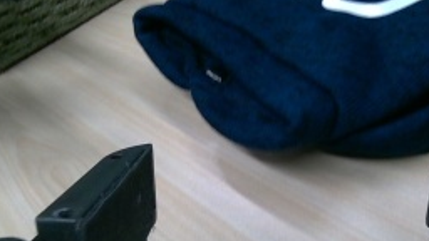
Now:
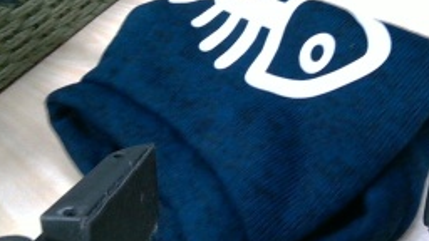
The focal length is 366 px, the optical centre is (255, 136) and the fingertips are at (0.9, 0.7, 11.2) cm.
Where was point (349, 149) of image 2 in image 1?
[428, 45]
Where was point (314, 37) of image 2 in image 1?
out of view
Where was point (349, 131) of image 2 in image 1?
[427, 31]
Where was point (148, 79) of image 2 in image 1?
[230, 1]
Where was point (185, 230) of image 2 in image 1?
[277, 104]
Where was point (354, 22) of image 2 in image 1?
out of view
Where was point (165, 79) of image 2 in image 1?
[246, 2]
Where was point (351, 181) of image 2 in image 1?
out of view
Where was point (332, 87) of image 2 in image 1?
[408, 2]
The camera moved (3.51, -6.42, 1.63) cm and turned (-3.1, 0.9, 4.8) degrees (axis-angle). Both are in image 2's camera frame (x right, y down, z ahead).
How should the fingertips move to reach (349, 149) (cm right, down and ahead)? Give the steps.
In image 1: (428, 45)
Lens distortion: small
Corrected for the turn = (428, 45) rotated by (3.1, -0.9, -4.8) degrees = (415, 10)
Parallax in y = 10 - 149 = -139 px
Pixels from centre = 10 - 136 = -126 px
Depth = (focal length × move down - pixels from centre × move ahead) / parallax = (366 × (-6.42) - (-126) × 1.63) / (-139) = (-2349.72 - (-205.38)) / (-139) = -2144.34 / (-139) = 15.4 cm
Right of the camera = (x - centre x) × depth / focal length = (349 - 255) × 15.4 / 366 = 4.0 cm
Down from the camera = (y - centre y) × depth / focal length = (149 - 136) × 15.4 / 366 = 0.5 cm
Offset = (right, down, depth) - fingertips = (4.0, 0.5, 15.4) - (0.9, 0.7, 11.2) = (3.1, -0.2, 4.2) cm
Is that point where the fingertips would close? no
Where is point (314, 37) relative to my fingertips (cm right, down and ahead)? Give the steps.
In image 1: out of view, so can't triangulate
Estimated depth ≈ 18.6 cm
Right of the camera = (x - centre x) × depth / focal length = (314 - 255) × 18.6 / 366 = 3.0 cm
Down from the camera = (y - centre y) × depth / focal length = (37 - 136) × 18.6 / 366 = -5.0 cm
Offset = (right, down, depth) - fingertips = (3.0, -5.0, 18.6) - (0.9, 0.7, 11.2) = (2.1, -5.7, 7.4) cm
Is that point where the fingertips would close? no
